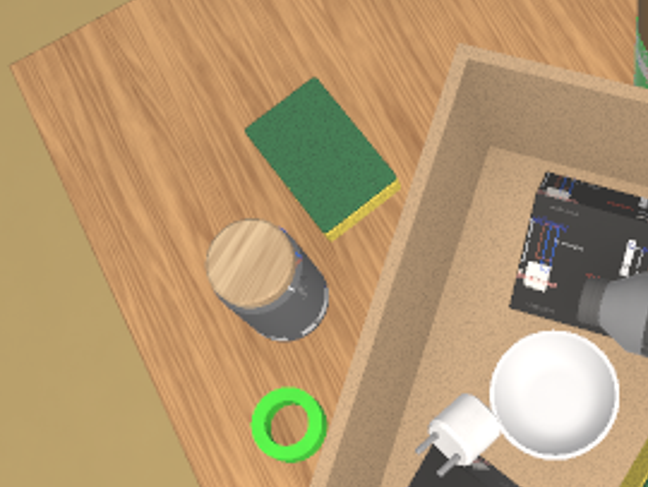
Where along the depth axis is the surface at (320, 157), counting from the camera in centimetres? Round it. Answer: 101 centimeters
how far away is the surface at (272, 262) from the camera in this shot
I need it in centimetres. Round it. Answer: 90 centimeters
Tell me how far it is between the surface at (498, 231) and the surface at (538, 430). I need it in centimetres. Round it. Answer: 15 centimeters
